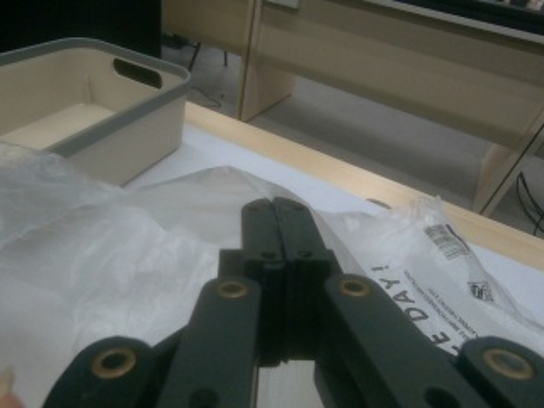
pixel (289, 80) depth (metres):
2.27
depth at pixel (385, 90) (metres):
1.57
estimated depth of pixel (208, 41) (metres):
1.81
